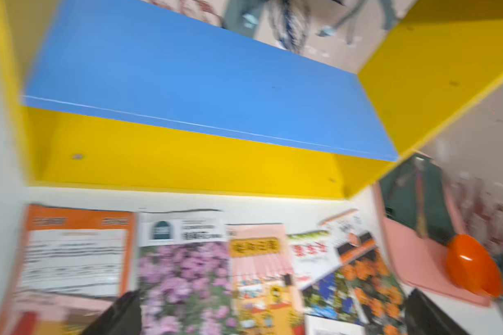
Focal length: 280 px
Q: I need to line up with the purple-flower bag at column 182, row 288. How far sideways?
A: left 10.8 centimetres
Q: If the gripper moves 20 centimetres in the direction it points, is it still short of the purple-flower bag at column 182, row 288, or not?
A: no
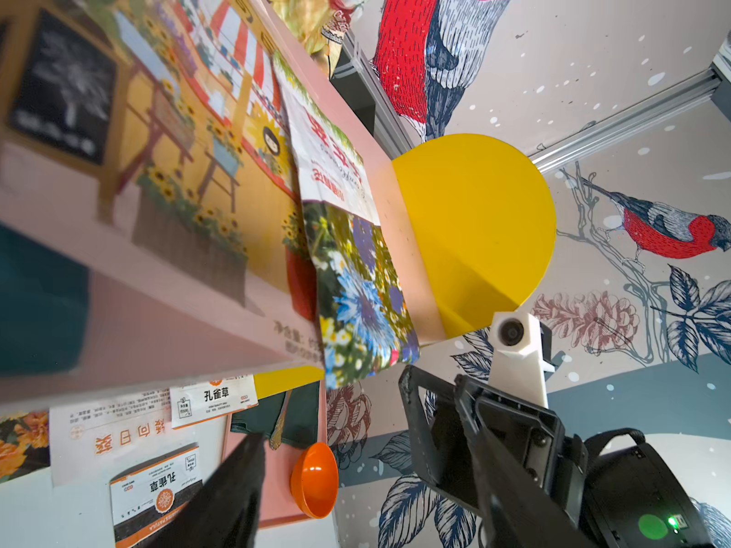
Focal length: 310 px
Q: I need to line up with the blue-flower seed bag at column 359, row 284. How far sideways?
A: left 0.5 centimetres
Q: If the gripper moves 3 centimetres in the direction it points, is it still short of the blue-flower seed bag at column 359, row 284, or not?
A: yes
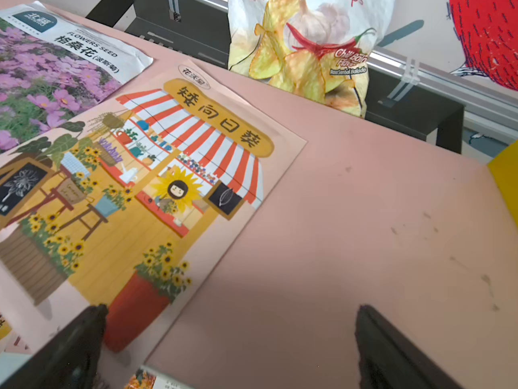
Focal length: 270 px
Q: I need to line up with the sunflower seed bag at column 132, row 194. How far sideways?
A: left 4.9 centimetres
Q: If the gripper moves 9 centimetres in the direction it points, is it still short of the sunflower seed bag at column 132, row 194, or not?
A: no
